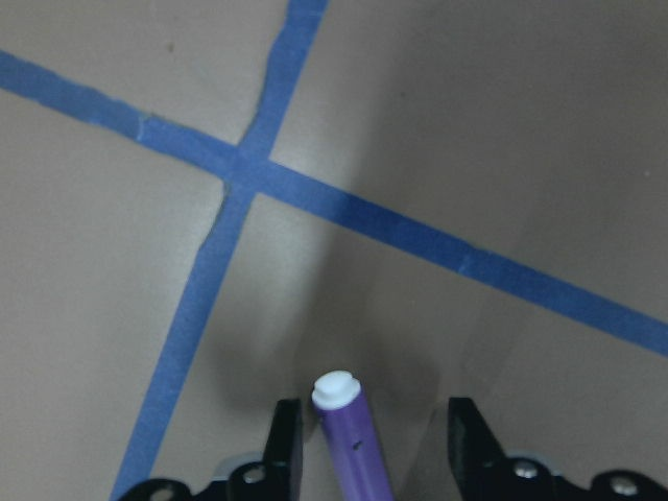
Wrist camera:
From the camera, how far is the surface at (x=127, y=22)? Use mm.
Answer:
Depth: 132 mm.
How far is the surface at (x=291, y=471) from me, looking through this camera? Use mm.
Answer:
124 mm, roughly.
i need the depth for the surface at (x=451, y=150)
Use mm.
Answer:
Around 140 mm.
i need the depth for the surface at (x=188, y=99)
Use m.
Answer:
I'd estimate 0.137 m.
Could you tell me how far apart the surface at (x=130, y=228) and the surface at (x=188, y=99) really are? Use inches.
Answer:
My estimate is 1.6 in.
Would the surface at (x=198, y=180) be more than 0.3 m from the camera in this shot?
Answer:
No.
